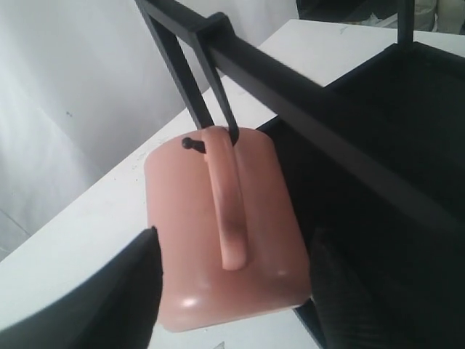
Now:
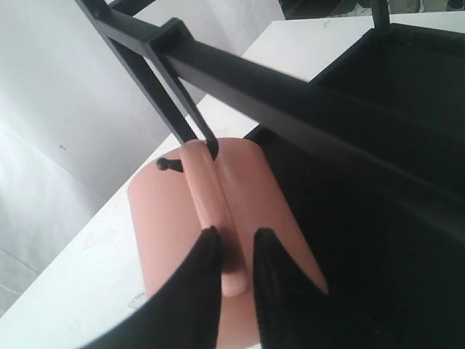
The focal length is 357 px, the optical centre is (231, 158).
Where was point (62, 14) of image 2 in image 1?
out of view
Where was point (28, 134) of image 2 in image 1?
[37, 96]
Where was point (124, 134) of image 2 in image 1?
[131, 110]
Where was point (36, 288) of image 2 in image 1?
[26, 248]
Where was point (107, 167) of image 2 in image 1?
[109, 140]
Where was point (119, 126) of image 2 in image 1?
[127, 102]
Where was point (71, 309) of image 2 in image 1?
[59, 273]
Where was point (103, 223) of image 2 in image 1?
[99, 194]
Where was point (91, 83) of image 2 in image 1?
[106, 54]
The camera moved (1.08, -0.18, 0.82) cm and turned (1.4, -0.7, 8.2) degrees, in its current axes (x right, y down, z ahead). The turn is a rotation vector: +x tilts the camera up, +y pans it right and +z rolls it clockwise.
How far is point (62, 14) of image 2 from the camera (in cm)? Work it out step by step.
In image 1: out of view, so can't triangulate
Estimated depth ≈ 57.2 cm
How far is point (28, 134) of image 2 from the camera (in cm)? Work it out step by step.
In image 1: (37, 96)
Lens distortion: small
Without the rotation = (37, 96) rotated by (-1.4, 0.7, -8.2) degrees = (37, 133)
Shift in x = 37 − 28 = 9 px, too small to triangulate
Estimated depth ≈ 59.1 cm
